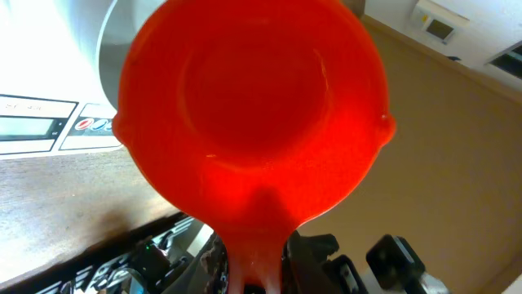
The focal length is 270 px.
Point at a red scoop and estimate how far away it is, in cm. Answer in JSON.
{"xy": [254, 125], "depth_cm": 11.7}
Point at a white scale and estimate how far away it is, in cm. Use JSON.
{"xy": [80, 41], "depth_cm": 14.3}
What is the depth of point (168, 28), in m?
0.090
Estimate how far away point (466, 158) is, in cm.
78.7
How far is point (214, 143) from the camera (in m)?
0.113
